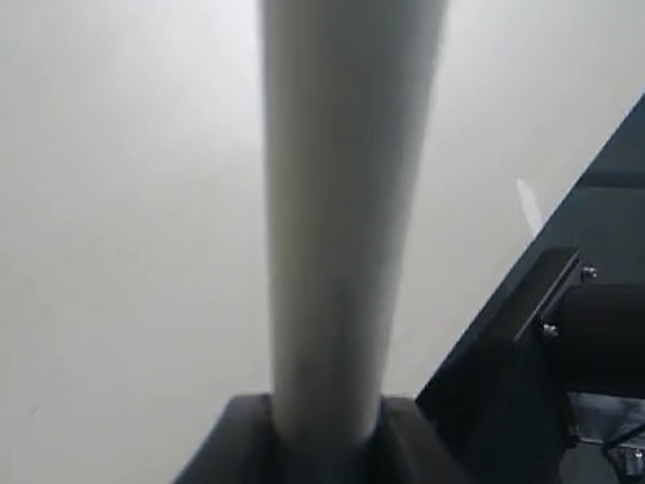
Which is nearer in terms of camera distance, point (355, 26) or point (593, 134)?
point (355, 26)

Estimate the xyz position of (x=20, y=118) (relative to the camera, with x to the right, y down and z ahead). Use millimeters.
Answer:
(-93, -38, 248)

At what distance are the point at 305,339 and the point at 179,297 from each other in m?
0.215

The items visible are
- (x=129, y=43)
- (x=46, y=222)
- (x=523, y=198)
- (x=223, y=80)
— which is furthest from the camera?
(x=523, y=198)

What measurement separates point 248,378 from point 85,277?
8.6 cm

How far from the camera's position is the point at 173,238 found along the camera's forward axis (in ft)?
0.959

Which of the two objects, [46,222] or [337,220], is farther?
[46,222]

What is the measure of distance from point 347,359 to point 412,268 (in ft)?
1.081

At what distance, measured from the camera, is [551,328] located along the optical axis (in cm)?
46.9

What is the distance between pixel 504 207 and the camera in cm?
49.3

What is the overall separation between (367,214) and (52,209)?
0.671 feet

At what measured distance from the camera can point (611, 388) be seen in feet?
1.526

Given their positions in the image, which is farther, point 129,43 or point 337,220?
point 129,43

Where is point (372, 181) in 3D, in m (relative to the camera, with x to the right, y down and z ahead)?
(0.004, -0.005, 0.069)

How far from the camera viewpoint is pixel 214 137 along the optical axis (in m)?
0.309

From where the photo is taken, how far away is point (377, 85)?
0.062 metres

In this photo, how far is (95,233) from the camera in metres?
0.267

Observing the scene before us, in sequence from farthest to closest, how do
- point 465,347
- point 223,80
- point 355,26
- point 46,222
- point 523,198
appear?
point 523,198 → point 465,347 → point 223,80 → point 46,222 → point 355,26

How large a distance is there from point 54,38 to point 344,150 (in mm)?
218

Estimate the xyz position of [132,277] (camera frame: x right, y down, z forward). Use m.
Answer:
(-0.066, 0.012, 0.278)

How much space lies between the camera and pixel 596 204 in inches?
95.94

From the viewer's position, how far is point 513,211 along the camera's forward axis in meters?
0.503

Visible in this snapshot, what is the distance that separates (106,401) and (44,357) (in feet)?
0.093
